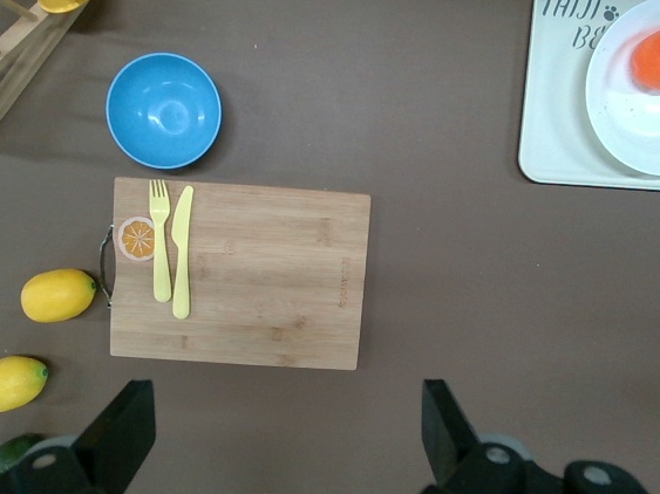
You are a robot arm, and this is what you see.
Measured from the fingertips, the wooden cutting board at <276, 253> is 0.43 metres away.
